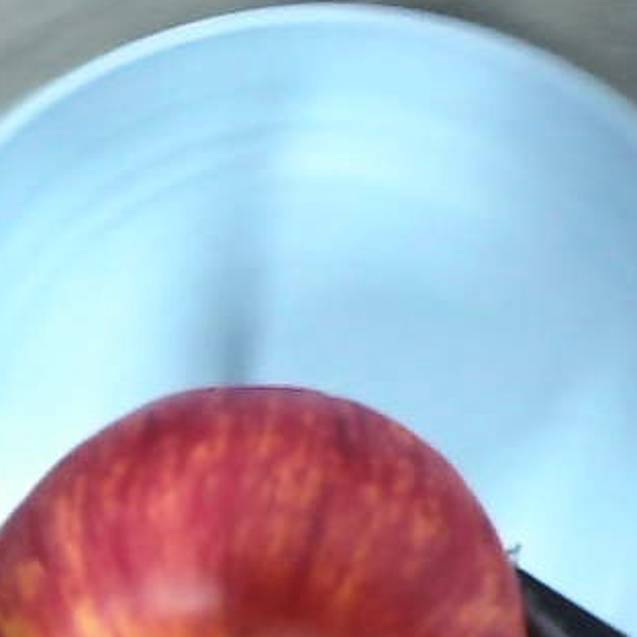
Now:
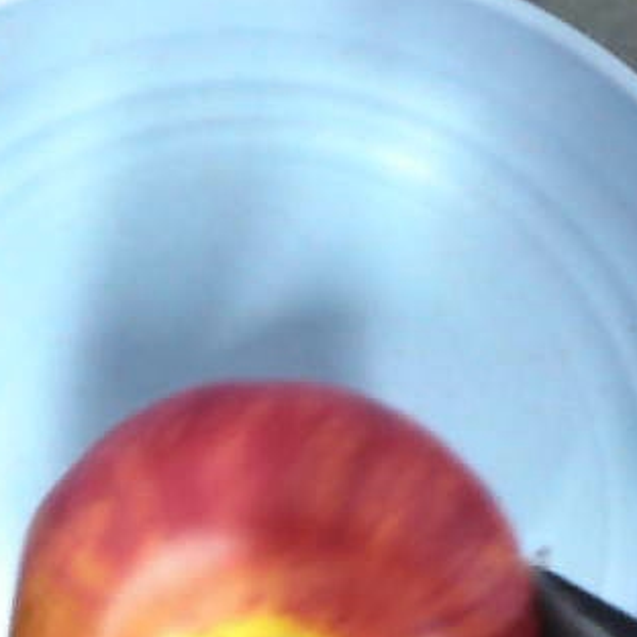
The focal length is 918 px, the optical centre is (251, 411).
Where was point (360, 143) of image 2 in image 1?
[432, 190]
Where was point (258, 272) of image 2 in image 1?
[338, 293]
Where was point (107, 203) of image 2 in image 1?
[215, 228]
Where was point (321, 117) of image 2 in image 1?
[402, 166]
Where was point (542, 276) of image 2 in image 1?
[578, 310]
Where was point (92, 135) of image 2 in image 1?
[210, 171]
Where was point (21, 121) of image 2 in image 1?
[153, 157]
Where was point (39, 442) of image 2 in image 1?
hidden
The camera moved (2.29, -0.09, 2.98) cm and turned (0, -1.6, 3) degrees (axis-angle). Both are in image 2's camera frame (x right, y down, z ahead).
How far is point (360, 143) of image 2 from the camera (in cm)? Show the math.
Match in image 1: (432, 190)
Lens distortion: small
With the camera's turn undone = (432, 190) rotated by (0, 1.6, -3) degrees = (447, 179)
Parallax in x = 447 - 360 = 87 px
Pixels from centre = 447 - 251 = 196 px
Depth = (focal length · move right - pixels from centre · move ahead) / parallax = (918 · 2.29 - 196 · 2.98) / 87 = (2102.22 - 584.08) / 87 = 1518.14 / 87 = 17.4 cm
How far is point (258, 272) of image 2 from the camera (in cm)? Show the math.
Match in image 1: (338, 293)
Lens distortion: small
With the camera's turn undone = (338, 293) rotated by (0, 1.6, -3) degrees = (358, 288)
Parallax in x = 358 - 258 = 100 px
Pixels from centre = 358 - 251 = 107 px
Depth = (focal length · move right - pixels from centre · move ahead) / parallax = (918 · 2.29 - 107 · 2.98) / 100 = (2102.22 - 318.86) / 100 = 1783.36 / 100 = 17.8 cm
